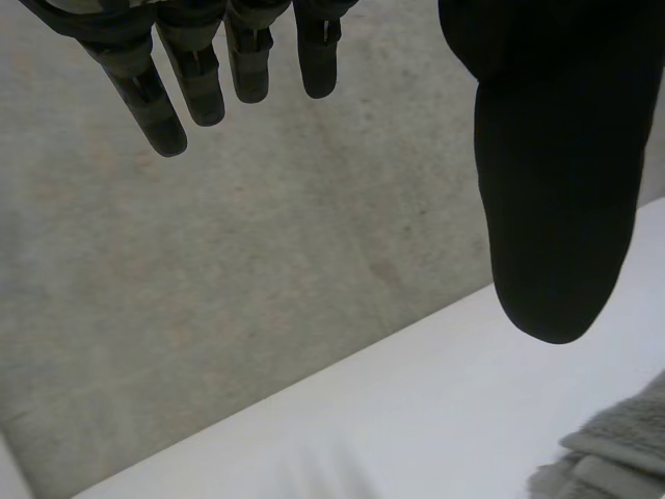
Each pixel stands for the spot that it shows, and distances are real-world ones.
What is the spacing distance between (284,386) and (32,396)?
354 mm

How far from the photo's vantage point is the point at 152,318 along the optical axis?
0.605 metres

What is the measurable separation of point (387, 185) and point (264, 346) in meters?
0.333

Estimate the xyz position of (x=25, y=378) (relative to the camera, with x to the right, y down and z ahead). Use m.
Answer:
(-0.432, 0.177, 0.566)

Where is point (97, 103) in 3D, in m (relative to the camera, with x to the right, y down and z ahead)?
(-0.345, -0.219, 0.591)

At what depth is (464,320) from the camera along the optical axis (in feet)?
2.026

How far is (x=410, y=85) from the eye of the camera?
0.704 metres

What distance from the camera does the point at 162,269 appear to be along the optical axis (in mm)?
609

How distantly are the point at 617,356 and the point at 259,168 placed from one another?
527 millimetres

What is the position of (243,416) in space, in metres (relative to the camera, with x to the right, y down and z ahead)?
(-0.134, 0.244, 0.606)

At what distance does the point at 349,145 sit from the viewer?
0.678m

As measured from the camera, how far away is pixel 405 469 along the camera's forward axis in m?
0.358

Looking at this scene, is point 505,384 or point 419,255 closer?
point 505,384

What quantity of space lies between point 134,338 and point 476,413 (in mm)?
480

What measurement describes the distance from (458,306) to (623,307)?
237 millimetres

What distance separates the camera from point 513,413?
14.87 inches

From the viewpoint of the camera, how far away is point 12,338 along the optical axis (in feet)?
1.849

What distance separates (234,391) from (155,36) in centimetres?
55.3

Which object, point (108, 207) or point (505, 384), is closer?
point (505, 384)

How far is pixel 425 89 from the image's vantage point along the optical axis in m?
0.710

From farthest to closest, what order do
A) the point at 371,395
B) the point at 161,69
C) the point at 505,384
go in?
the point at 161,69 → the point at 371,395 → the point at 505,384

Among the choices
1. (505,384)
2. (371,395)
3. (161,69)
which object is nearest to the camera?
(505,384)

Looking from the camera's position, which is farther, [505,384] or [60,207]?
[60,207]
